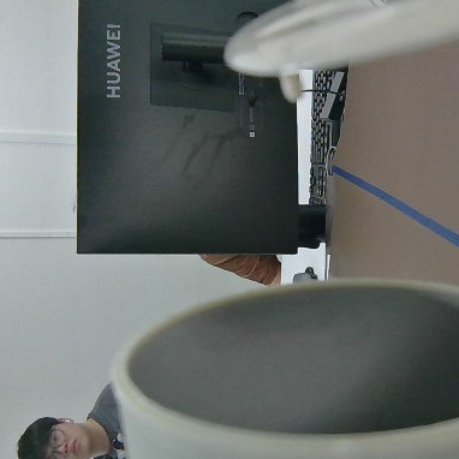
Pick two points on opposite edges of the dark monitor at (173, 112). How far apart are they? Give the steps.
True span ≈ 31.1 cm
Edges: (78, 112), (294, 112)
Apparent span = 294 − 78 = 216 px
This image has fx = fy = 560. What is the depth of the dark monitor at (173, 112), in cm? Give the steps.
Depth = focal length × true span ÷ apparent span = 560 × 31.1 ÷ 216 = 80.6 cm
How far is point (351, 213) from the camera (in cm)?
71.6
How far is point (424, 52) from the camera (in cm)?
52.3
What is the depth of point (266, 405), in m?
0.139
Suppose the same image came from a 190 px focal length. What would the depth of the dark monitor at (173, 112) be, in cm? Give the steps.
Depth = focal length × true span ÷ apparent span = 190 × 31.1 ÷ 216 = 27.4 cm
